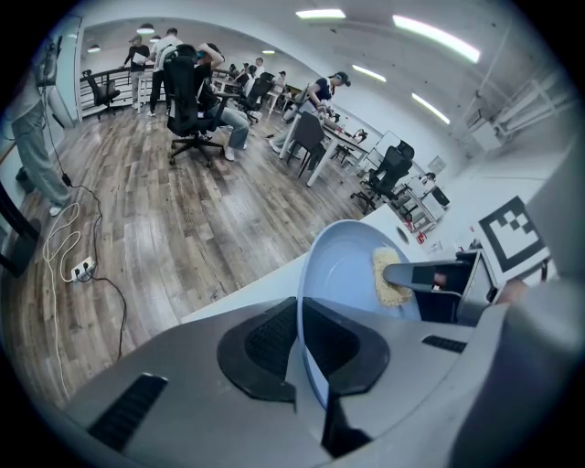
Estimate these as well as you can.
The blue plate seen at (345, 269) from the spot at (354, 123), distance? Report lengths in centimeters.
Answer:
611.7 cm
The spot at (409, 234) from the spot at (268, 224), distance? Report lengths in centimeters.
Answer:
97.2 cm
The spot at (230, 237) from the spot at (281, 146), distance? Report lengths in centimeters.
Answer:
187.9 cm
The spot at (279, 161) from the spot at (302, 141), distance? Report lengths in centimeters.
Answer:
48.1 cm
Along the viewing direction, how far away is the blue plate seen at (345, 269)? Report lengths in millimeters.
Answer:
152 mm
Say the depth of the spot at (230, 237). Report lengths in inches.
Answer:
36.4 in
